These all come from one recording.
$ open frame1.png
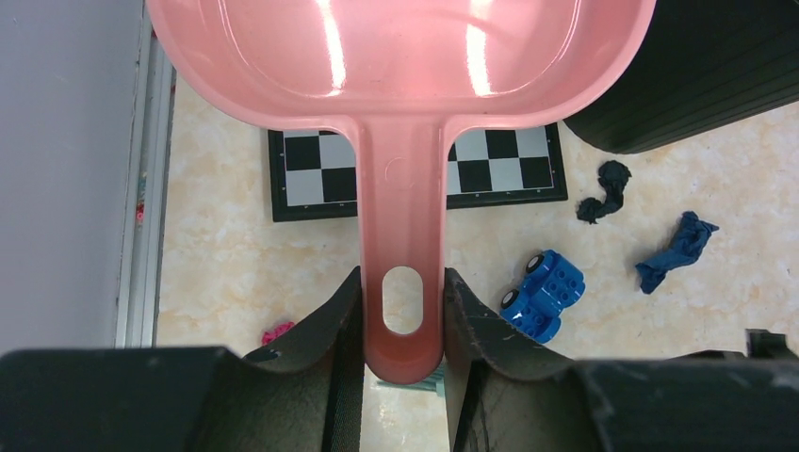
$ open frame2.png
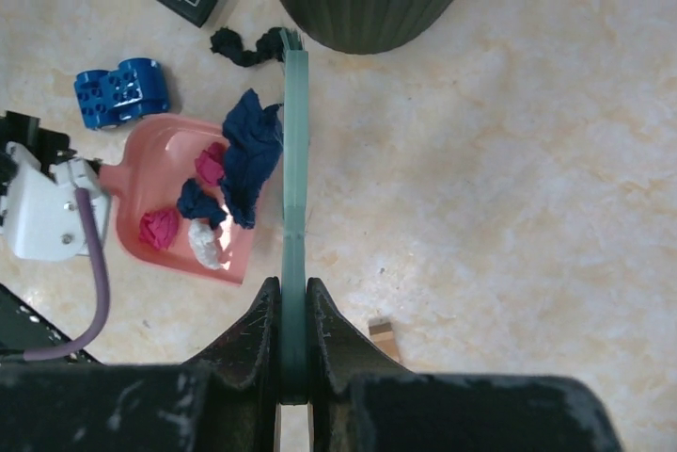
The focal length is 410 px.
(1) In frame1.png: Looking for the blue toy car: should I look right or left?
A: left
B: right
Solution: B: right
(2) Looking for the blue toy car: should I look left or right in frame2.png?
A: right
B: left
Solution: B: left
